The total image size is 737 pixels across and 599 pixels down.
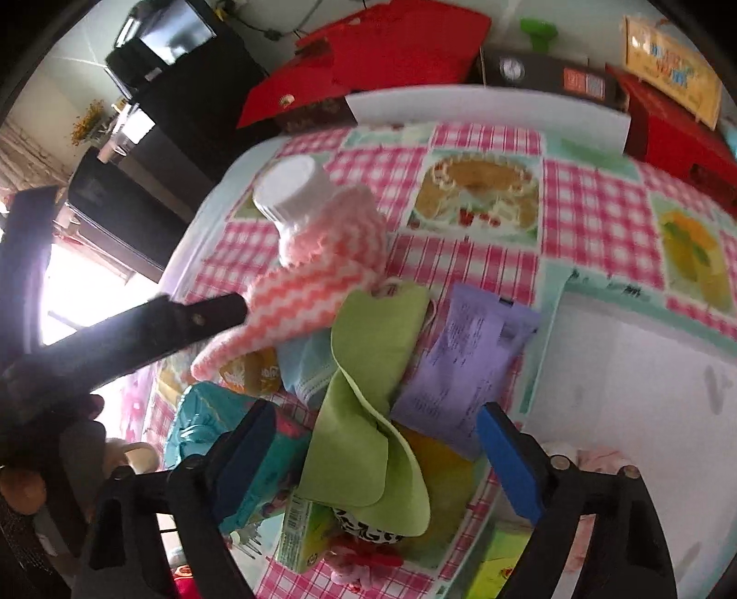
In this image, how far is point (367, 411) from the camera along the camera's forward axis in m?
0.156

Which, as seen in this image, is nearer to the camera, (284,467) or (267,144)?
(284,467)

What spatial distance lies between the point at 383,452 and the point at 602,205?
265mm

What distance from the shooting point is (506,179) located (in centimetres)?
21.5

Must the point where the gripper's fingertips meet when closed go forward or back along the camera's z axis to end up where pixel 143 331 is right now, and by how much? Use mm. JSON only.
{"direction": "back", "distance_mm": 55}

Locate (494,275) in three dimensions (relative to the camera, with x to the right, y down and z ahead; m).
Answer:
(0.088, -0.036, 0.193)

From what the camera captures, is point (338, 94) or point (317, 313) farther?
point (338, 94)

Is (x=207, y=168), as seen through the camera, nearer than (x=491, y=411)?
No

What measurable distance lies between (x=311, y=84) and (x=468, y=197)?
15.42 inches

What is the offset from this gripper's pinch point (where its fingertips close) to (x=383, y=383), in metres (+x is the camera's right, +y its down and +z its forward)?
(0.005, 0.000, 0.045)

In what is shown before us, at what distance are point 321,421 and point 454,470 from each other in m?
0.088

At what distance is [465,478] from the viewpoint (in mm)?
151

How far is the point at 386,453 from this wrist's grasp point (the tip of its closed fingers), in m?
0.030

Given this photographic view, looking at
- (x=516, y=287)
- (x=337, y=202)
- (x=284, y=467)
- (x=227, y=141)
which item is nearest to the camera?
(x=284, y=467)

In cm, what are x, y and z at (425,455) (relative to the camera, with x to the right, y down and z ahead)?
(3.3, 8.3, 16.5)

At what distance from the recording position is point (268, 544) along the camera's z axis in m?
0.171

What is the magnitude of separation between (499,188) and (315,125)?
51.3 cm

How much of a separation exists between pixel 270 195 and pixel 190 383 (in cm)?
22.0

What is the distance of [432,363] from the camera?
0.172 m

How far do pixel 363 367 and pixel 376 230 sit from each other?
97mm

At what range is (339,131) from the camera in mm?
327

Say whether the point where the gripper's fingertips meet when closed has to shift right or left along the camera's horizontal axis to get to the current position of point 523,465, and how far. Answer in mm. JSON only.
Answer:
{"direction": "right", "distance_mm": 44}

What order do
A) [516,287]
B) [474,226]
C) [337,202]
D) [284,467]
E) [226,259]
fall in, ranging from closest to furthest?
[284,467] → [337,202] → [516,287] → [474,226] → [226,259]

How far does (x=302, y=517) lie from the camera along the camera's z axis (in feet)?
0.432

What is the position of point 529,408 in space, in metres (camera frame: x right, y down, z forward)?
(0.095, 0.051, 0.150)

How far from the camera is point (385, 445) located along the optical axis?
0.450 ft

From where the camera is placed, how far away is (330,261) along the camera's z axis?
0.568 feet
